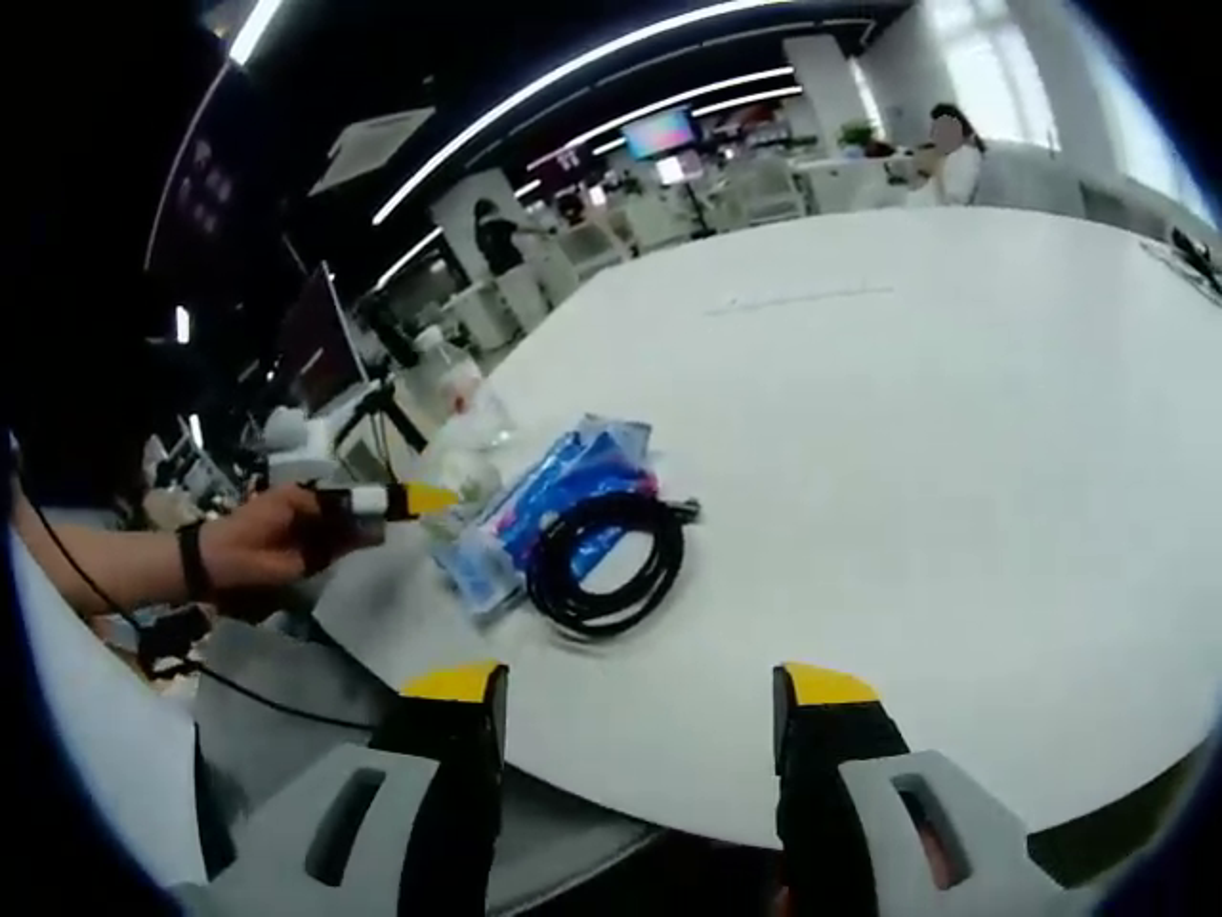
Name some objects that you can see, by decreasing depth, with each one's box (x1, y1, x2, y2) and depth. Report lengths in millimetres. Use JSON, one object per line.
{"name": "white office chair", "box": [624, 193, 691, 254], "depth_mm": 4084}
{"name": "white office chair", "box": [496, 264, 548, 334], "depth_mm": 3296}
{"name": "white office chair", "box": [558, 222, 628, 283], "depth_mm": 2721}
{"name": "computer monitor", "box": [622, 109, 699, 160], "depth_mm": 2403}
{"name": "white office chair", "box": [733, 157, 808, 225], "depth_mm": 2357}
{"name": "computer monitor", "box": [275, 264, 369, 415], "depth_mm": 588}
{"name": "clear plastic bottle", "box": [414, 325, 514, 449], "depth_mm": 491}
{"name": "blue plastic packet", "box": [433, 415, 657, 615], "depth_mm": 320}
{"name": "coiled black cable", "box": [525, 493, 701, 640], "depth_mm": 267}

